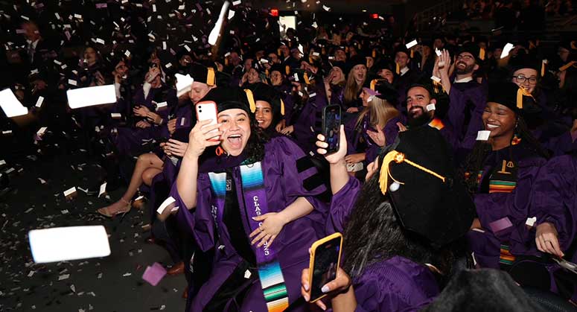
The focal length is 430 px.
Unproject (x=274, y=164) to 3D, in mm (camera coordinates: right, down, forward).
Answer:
(-98, 57, 2980)

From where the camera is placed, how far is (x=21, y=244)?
5191mm

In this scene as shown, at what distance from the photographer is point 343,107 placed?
660 centimetres

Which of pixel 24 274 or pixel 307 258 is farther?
pixel 24 274

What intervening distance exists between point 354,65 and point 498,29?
11.0 meters

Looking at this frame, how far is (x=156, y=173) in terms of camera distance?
18.7 feet

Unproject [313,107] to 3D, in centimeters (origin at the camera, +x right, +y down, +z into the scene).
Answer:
(41, -79, 701)

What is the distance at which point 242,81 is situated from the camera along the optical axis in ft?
26.1

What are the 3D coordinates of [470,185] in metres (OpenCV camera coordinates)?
(1.61, 0.26, 3.80)

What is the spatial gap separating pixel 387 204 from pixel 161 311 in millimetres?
2901

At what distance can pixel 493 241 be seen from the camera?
3514 millimetres

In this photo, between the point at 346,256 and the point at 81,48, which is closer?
the point at 346,256

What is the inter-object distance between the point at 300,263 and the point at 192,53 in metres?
8.88

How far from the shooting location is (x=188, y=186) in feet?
8.95

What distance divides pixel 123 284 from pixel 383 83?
3.52 m

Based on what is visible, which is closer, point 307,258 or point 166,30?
point 307,258

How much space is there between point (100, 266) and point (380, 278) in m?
3.95

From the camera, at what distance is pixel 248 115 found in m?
2.98

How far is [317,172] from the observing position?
119 inches

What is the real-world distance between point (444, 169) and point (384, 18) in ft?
86.2

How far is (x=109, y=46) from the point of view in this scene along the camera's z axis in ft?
42.0

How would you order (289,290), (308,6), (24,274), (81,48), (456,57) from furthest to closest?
(308,6) → (81,48) → (456,57) → (24,274) → (289,290)

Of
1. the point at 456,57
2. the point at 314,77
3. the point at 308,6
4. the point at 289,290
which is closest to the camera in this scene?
the point at 289,290
